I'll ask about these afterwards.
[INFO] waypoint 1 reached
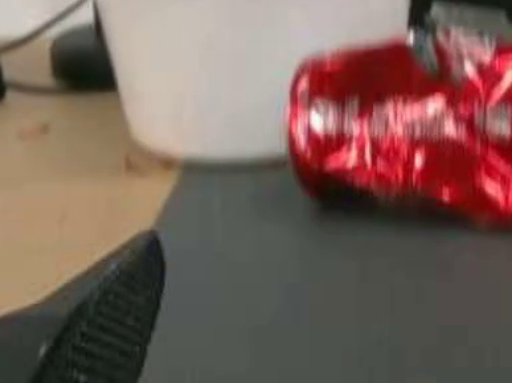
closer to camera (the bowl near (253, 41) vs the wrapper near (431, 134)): the wrapper
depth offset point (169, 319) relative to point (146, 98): -13.5 cm
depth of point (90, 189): 40.1 cm
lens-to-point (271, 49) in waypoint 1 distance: 36.1 cm
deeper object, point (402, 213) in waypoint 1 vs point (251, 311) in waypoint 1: point (402, 213) in waypoint 1
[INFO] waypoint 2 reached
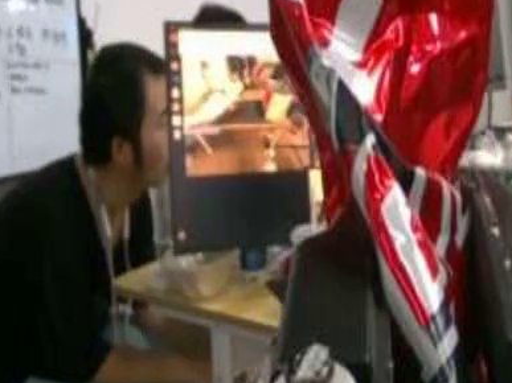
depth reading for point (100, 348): 161.8 cm
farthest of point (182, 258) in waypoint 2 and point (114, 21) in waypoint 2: point (114, 21) in waypoint 2
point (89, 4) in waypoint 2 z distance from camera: 294.1 cm
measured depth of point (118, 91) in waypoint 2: 155.3 cm
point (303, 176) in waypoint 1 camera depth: 32.3 cm
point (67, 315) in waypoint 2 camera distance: 158.3 cm
